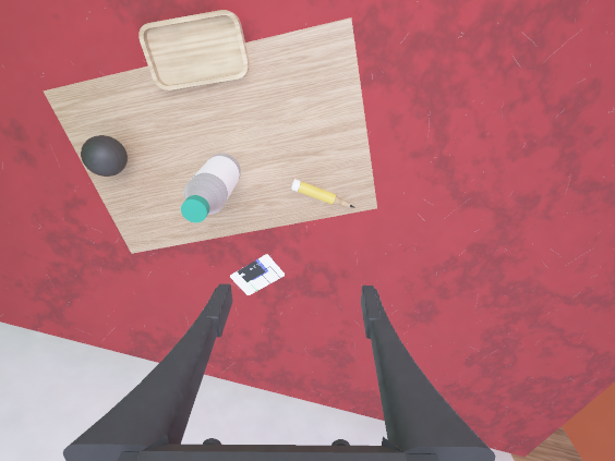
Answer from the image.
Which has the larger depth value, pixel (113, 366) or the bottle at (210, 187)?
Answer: Pixel (113, 366).
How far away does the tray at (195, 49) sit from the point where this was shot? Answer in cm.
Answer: 47.3 cm.
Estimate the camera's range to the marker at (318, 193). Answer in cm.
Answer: 54.6 cm.
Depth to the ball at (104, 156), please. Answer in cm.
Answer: 49.2 cm.
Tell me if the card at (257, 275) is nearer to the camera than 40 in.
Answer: Yep.
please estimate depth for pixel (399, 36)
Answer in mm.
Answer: 461 mm.
